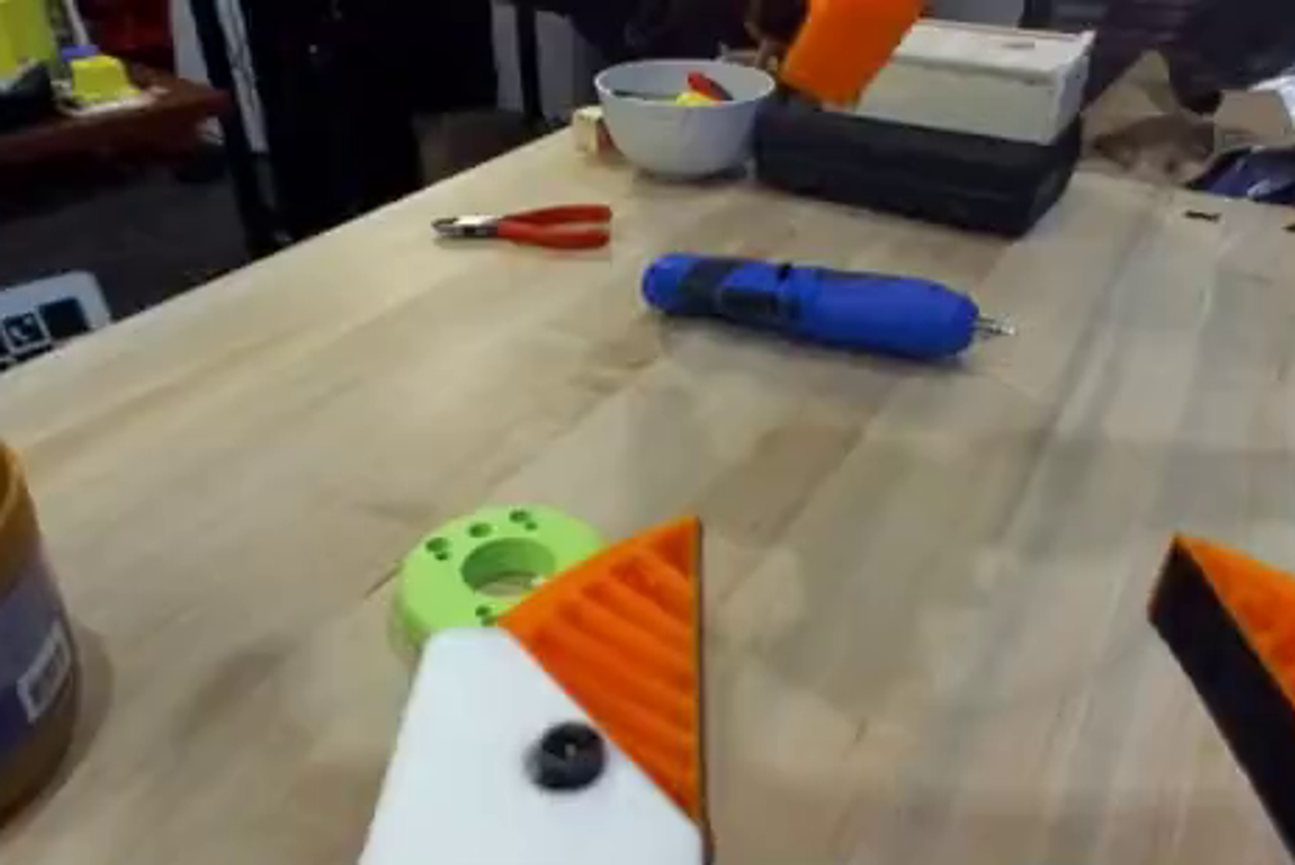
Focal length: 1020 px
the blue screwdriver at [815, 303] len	23cm
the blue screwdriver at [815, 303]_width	5cm
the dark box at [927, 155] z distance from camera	78cm
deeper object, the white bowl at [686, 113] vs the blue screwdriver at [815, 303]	the white bowl
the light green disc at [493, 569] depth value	44cm
